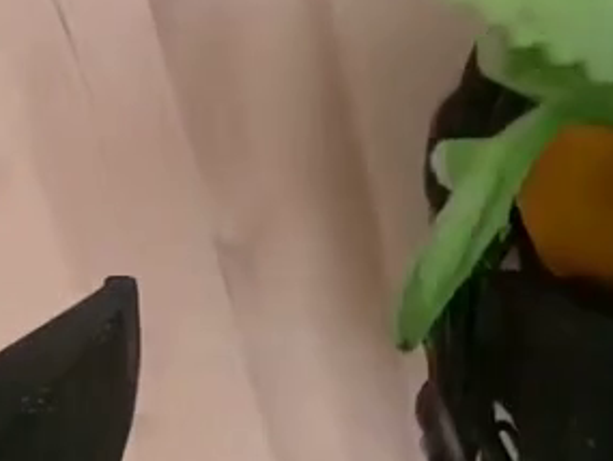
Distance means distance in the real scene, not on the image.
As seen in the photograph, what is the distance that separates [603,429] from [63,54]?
17.3 centimetres

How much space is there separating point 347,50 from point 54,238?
10.7 cm

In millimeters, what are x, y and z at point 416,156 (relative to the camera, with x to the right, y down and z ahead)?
(34, -23, 217)

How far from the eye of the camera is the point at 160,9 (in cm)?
19.8

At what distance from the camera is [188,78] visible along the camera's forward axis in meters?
0.204

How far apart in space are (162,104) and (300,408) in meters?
0.109

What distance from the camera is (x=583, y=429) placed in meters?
0.086

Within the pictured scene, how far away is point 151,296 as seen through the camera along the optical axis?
0.721ft

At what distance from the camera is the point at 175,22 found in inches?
7.85

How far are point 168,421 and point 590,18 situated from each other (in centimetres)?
18.6

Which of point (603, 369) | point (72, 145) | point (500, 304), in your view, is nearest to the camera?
point (603, 369)

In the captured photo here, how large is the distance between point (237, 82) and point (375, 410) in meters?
0.118

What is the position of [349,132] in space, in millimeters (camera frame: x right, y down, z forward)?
(13, -30, 213)

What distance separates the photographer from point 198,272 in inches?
8.64

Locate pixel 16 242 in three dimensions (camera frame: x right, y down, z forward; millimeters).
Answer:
(-90, 4, 210)

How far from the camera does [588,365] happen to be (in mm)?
84

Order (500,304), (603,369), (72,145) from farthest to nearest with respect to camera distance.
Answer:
(72,145), (500,304), (603,369)

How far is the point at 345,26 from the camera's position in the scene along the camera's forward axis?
205 millimetres

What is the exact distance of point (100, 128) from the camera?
0.205 meters

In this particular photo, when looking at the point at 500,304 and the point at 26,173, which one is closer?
the point at 500,304

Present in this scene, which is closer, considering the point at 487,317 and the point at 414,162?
the point at 487,317

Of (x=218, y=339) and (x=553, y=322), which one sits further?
(x=218, y=339)
